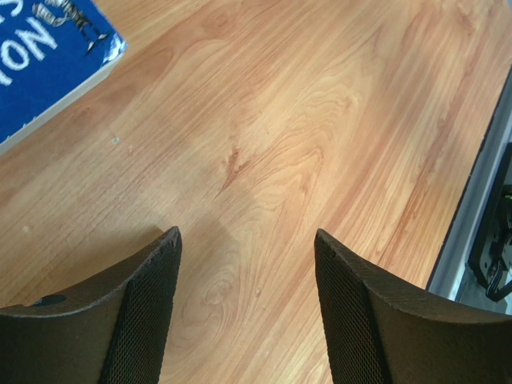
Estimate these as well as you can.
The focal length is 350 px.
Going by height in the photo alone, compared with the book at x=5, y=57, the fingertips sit lower.
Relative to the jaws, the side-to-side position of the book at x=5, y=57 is 7.0 cm left.
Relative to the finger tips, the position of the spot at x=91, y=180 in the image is higher.
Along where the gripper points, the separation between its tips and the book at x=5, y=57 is 1.3 cm.
